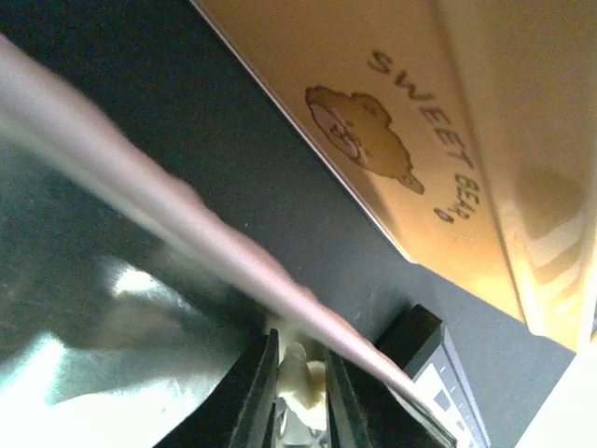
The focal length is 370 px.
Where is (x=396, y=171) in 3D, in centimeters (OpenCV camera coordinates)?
(1.8, -1.0, 6.7)

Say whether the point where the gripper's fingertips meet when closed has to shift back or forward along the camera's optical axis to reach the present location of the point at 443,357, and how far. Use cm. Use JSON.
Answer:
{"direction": "forward", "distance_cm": 5.6}

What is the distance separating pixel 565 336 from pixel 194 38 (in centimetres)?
10.3

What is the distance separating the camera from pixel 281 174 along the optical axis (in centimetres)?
8.3

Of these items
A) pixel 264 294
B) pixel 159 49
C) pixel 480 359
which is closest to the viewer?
pixel 159 49

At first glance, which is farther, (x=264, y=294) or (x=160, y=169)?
(x=264, y=294)

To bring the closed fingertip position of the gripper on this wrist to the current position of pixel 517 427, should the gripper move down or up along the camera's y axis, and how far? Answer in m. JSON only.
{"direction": "down", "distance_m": 0.251}

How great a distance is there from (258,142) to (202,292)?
0.035 meters

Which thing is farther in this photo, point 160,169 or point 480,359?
point 480,359

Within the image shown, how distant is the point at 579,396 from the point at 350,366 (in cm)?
81.8

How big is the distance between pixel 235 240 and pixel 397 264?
0.070 metres

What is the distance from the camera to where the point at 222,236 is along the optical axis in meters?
0.079

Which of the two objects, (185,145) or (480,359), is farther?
(480,359)

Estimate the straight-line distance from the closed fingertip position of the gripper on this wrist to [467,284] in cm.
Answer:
5.0

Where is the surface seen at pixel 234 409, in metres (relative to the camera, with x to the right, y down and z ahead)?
(-0.010, 0.029, 0.057)

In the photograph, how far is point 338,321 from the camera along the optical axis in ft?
0.396

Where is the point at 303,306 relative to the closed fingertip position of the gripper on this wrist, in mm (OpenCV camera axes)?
(0, -10, 9)

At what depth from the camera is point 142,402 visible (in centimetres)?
8.2

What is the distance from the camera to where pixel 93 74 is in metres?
0.054

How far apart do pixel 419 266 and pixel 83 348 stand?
113 millimetres

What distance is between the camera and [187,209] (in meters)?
0.071

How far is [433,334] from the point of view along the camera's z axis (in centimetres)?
14.0

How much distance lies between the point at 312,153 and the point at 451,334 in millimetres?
152

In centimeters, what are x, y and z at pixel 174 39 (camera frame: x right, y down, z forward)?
(-2.0, -3.0, 5.9)

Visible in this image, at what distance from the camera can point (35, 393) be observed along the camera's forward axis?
6.6 centimetres

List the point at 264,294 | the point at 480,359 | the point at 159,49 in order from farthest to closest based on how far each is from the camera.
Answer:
the point at 480,359
the point at 264,294
the point at 159,49

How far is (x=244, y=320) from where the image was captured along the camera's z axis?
0.300ft
